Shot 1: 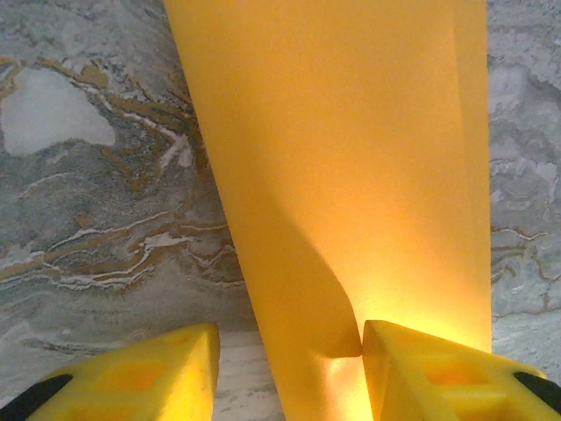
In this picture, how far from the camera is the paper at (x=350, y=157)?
9.5 centimeters

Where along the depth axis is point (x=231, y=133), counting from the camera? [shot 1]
8.4 centimeters

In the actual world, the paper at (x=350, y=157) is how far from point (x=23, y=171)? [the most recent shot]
7.9 centimeters

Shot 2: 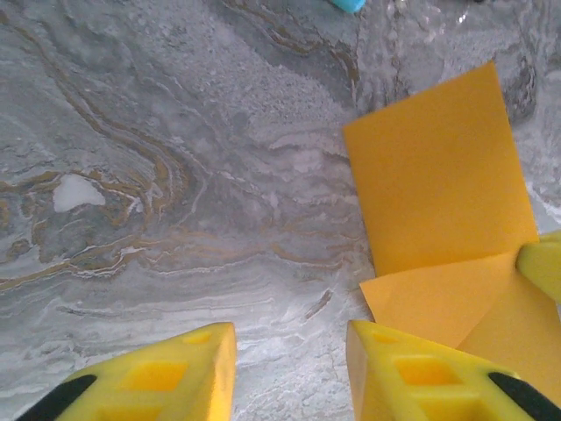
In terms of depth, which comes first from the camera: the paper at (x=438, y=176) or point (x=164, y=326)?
Point (x=164, y=326)

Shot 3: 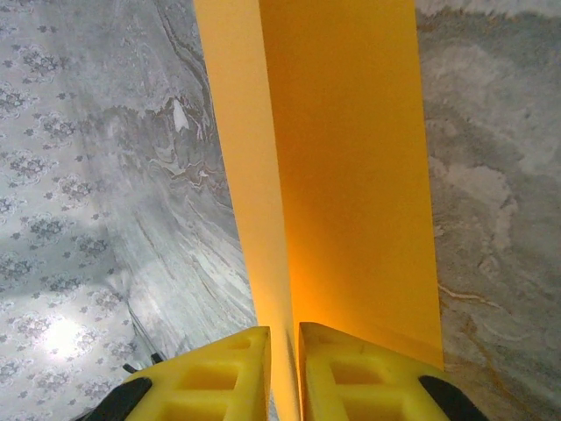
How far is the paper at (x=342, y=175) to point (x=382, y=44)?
3.2 centimeters

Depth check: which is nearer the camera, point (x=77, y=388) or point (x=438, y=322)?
Point (x=438, y=322)

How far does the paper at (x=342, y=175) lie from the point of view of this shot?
9.0 centimeters

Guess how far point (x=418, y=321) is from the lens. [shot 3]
8.8 centimeters

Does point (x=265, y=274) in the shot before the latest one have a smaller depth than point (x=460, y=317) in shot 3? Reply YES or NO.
NO

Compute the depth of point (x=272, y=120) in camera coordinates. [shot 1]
8.5 centimeters

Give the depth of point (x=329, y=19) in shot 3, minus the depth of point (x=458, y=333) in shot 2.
-11.8 centimeters

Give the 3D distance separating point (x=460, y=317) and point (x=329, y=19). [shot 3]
7.7 centimeters

